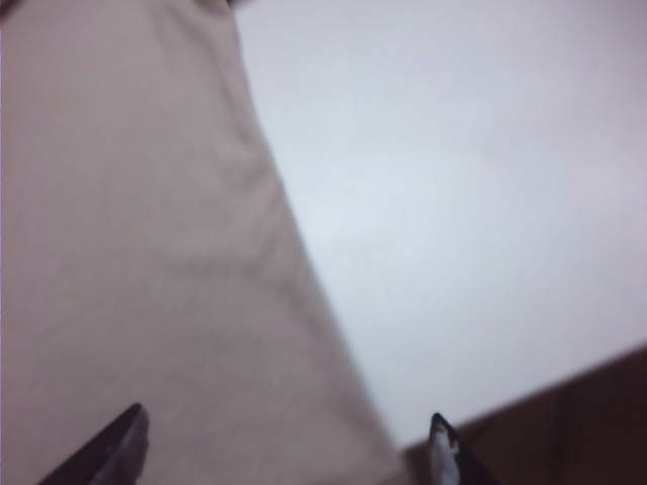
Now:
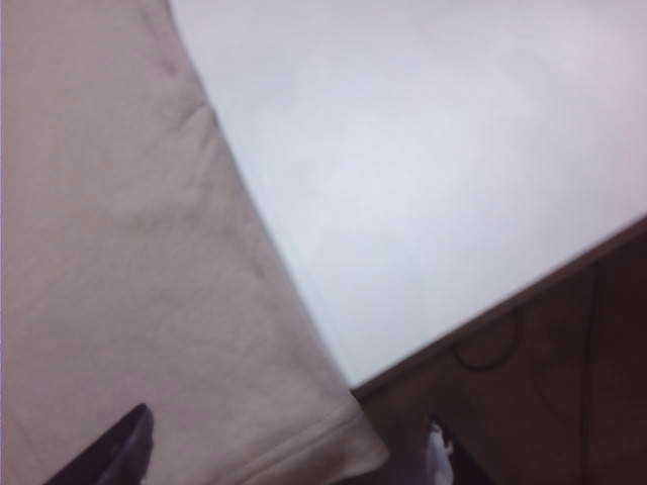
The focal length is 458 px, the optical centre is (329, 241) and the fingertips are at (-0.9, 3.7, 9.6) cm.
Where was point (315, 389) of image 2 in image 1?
[362, 446]
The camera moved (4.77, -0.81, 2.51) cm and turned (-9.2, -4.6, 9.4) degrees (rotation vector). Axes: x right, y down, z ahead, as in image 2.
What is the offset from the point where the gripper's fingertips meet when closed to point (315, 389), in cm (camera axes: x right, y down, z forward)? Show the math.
In image 1: (362, 446)
Lens distortion: small
Without the rotation = (362, 446) rotated by (9.2, 4.6, -9.4) degrees = (422, 354)
Disparity in x = 422 − 315 = 107 px
Pixels from centre = 422 − 329 = 93 px
Depth = (focal length × move right − pixels from centre × move ahead) ÷ disparity = (458 × 4.77 − 93 × 2.51) ÷ 107 = (2184.66 − 233.43) ÷ 107 = 1951.23 ÷ 107 = 18.2 cm
Right of the camera = (x − centre x) × depth ÷ focal length = (315 − 329) × 18.2 ÷ 458 = -0.6 cm
Down from the camera = (y − centre y) × depth ÷ focal length = (389 − 241) × 18.2 ÷ 458 = 5.9 cm
Offset = (right, down, depth) − fingertips = (-0.6, 5.9, 18.2) − (-0.9, 3.7, 9.6) = (0.3, 2.2, 8.6) cm
Would closing now pinch that exact spot? no
